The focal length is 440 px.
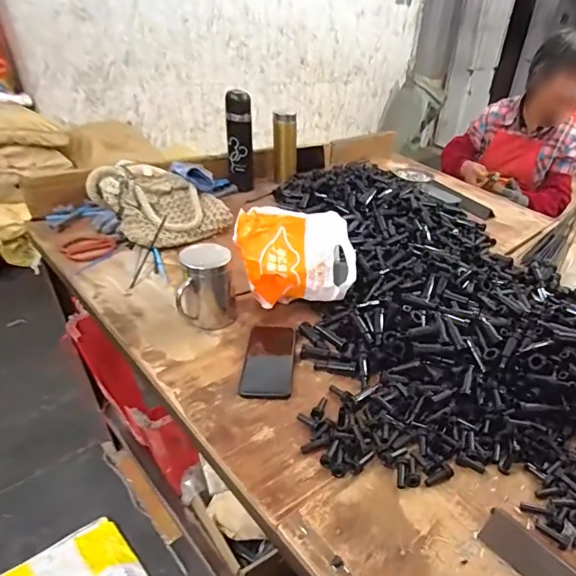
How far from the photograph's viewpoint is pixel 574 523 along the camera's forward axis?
43.6 cm

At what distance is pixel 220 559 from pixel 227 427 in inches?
21.54

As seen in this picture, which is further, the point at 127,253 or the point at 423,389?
the point at 127,253

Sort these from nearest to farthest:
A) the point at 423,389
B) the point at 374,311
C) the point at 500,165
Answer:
the point at 423,389 < the point at 374,311 < the point at 500,165

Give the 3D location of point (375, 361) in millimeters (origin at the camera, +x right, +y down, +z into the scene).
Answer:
(139, 116, 658)

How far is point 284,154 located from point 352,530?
1024 mm

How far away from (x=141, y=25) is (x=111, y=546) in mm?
2171

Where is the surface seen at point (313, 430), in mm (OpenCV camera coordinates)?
(36, 191, 566)

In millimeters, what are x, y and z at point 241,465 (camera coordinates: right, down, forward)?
(-54, 220, 532)

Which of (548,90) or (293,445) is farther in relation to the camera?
(548,90)

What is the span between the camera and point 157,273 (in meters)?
0.896

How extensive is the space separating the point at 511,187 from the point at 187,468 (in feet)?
4.155

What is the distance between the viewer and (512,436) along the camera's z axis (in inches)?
20.92

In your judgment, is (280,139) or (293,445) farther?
(280,139)

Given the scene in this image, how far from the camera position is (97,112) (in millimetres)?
2419

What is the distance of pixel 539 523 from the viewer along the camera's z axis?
0.442 m

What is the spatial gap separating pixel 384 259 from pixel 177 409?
47.1 centimetres

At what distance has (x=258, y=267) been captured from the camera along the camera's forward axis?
2.398 feet

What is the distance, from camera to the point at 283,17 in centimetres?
261.1

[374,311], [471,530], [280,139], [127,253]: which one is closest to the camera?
[471,530]

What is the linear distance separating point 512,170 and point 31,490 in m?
1.807

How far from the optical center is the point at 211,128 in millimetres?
2647

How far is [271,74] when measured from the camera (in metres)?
2.732
